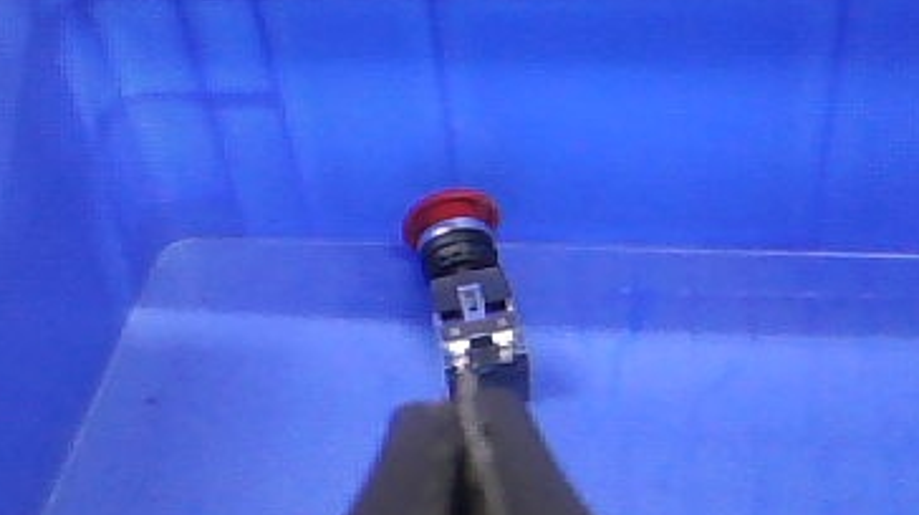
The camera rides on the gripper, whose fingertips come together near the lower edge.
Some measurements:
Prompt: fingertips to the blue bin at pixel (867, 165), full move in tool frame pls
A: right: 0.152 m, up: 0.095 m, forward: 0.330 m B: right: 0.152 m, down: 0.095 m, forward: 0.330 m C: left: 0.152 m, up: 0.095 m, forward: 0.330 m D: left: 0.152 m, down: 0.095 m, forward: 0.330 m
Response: B

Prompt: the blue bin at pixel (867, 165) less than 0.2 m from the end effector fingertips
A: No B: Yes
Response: A

